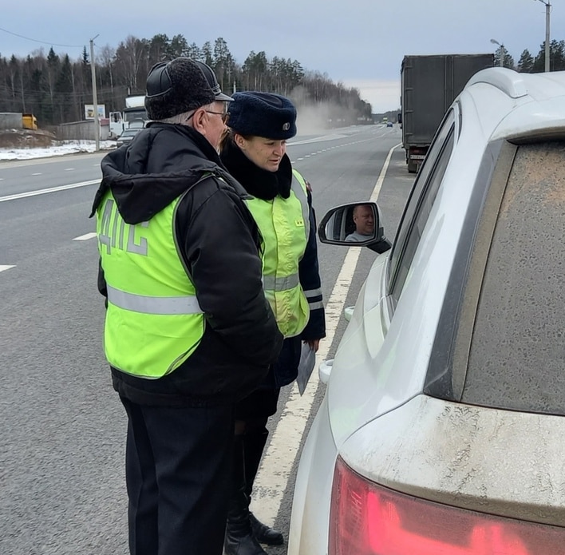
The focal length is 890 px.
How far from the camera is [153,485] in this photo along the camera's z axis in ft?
9.05

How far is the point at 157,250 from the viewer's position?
246 cm

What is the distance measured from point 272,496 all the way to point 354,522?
2594 mm

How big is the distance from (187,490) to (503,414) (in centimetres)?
149

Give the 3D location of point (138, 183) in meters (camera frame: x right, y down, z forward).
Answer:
(-0.39, -0.25, 2.39)

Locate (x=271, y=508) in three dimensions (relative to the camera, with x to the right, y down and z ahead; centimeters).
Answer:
(-5, 98, 379)

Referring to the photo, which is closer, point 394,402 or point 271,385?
point 394,402

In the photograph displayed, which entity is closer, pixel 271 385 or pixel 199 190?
pixel 199 190

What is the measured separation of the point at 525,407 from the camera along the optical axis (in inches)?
50.6

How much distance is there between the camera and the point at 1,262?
10343 millimetres

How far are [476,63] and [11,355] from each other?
2160 centimetres

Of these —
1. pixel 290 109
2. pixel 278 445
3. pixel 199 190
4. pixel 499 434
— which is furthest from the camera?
pixel 278 445

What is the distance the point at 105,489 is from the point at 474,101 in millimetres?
2717

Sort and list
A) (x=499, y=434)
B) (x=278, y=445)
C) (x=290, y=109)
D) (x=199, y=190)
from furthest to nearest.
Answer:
1. (x=278, y=445)
2. (x=290, y=109)
3. (x=199, y=190)
4. (x=499, y=434)

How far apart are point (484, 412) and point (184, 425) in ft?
4.60

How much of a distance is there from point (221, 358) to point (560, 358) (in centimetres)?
138

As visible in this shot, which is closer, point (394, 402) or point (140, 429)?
point (394, 402)

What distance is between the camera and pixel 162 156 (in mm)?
2512

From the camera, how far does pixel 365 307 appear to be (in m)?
2.59

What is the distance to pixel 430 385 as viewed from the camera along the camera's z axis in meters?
1.36

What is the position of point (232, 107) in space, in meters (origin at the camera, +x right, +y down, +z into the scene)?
(-0.17, -0.58, 3.05)

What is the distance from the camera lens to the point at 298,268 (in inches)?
127

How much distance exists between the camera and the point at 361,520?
137cm
